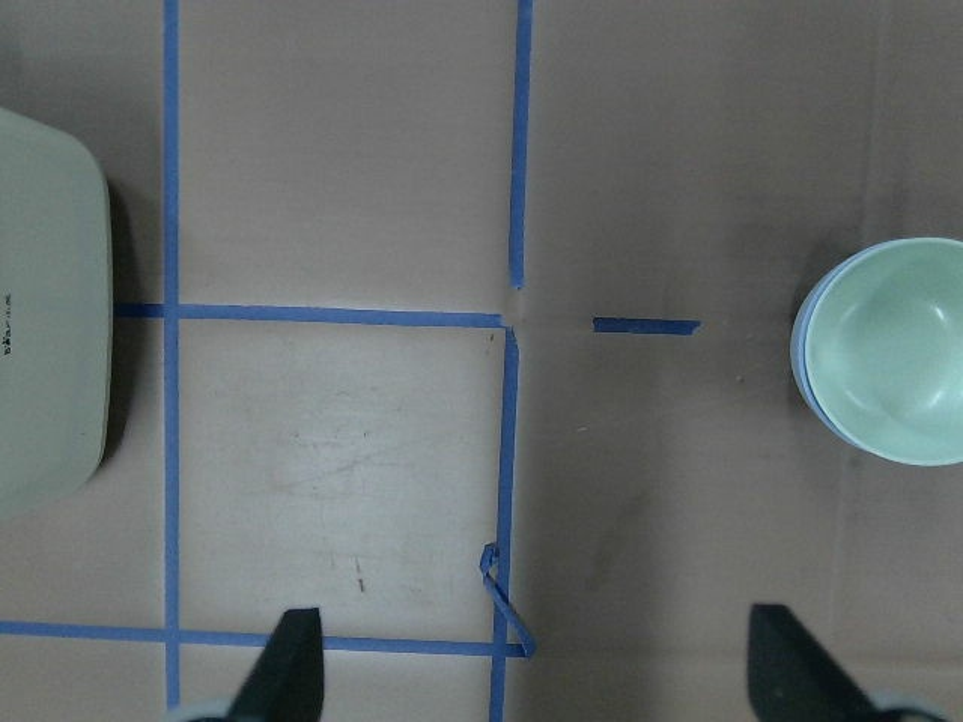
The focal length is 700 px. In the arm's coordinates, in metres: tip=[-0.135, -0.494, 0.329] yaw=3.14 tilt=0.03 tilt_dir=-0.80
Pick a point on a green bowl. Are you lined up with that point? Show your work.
Green bowl: at (884, 334)
Spot straight below the gripper: (513, 405)
Offset right in the image ≈ 0.252 m
Offset up in the image ≈ 0.047 m
Image right, in the arm's axes = (cos(yaw), sin(yaw)) = (cos(3.14), sin(3.14)) = (-1.000, 0.002)
Image up, in the arm's axes = (-sin(yaw), cos(yaw)) = (-0.002, -1.000)
Move = offset right × image right + offset up × image up = 0.252 × (-1.000, 0.002) + 0.047 × (-0.002, -1.000) = (-0.252, -0.046) m
New position = tip + move = (-0.135, -0.494) + (-0.252, -0.046) = (-0.387, -0.540) m
Distance to move = √((-0.252)² + (-0.046)²) = 0.256 m
Lined up (within 0.02 m)? 0.256 ≥ 0.02, so no
